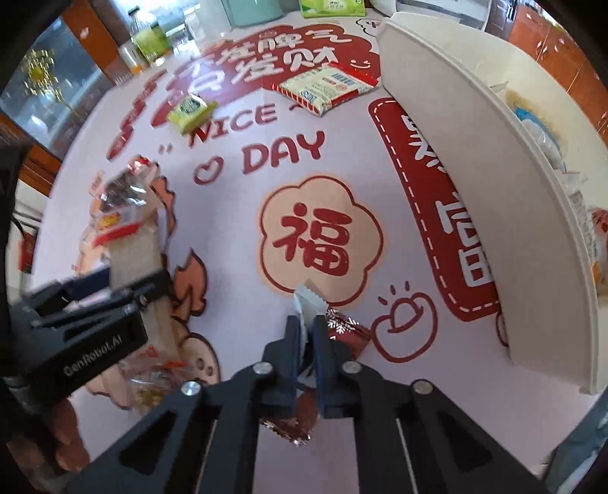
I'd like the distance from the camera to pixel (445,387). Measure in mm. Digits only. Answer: 112
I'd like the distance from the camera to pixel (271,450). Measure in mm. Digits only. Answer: 115
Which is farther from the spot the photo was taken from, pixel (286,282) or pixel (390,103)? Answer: pixel (390,103)
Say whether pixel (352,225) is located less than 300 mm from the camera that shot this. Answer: yes
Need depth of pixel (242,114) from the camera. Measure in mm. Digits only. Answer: 191
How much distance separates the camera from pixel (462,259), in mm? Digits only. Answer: 131
